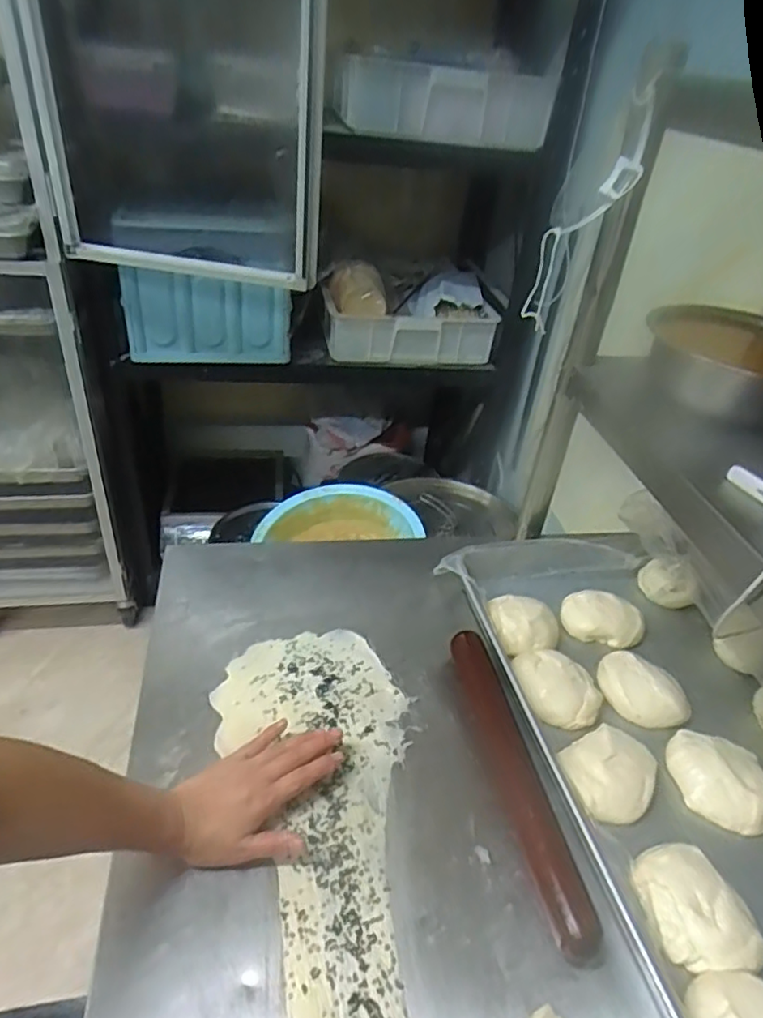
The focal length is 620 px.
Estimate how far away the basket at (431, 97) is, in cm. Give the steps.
Edge pixels: (332, 91), (550, 114)
Real size: about 41.8 cm
Size in pixels = sqrt((550 - 332)^2 + (114 - 91)^2) = 219 px
Distance from the camera = focal length * real size / size in pixels = 620 * 41.8 / 219 = 118.3 cm
